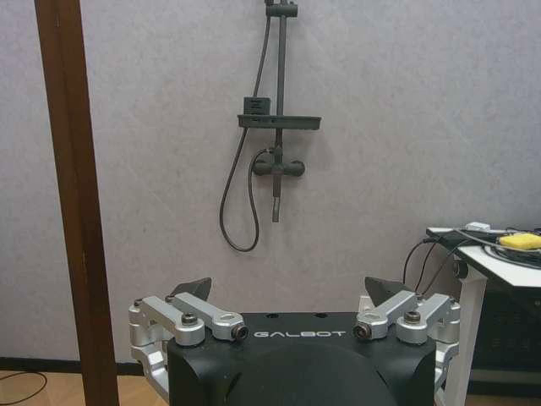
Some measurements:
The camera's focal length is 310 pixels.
- Tell me how much more distant point (50, 361) is than point (417, 52).
- 12.6 inches
- Find out if point (296, 208) is farther than 60 inches from the camera
Answer yes or no.
- no
- Which sits closer to the camera, point (513, 261) or point (467, 349), in this frame?
- point (513, 261)
